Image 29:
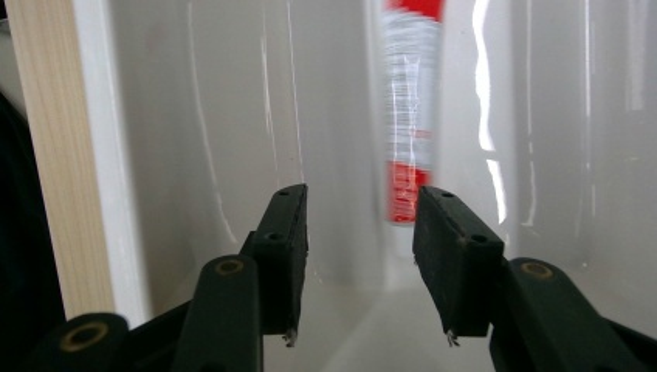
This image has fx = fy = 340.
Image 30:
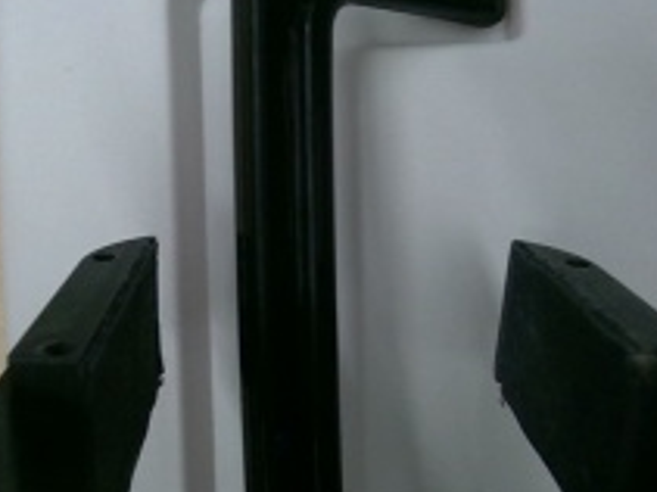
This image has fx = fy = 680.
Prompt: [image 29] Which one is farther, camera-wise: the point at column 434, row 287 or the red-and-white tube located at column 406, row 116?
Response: The red-and-white tube located at column 406, row 116 sits farther back.

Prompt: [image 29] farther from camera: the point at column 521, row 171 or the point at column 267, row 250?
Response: The point at column 521, row 171 sits farther back.

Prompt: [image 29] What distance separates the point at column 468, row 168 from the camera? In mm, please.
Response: Depth: 183 mm.

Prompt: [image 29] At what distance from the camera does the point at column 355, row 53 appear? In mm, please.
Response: Close to 182 mm.

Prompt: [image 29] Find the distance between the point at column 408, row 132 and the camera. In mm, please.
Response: Estimated at 183 mm.

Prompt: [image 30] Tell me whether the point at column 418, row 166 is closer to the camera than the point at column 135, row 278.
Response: no

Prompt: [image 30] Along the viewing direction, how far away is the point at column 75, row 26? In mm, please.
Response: Roughly 115 mm from the viewpoint.

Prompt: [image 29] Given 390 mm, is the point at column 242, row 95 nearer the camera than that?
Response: yes

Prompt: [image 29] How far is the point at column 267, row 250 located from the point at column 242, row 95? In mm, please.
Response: It comes to 138 mm.

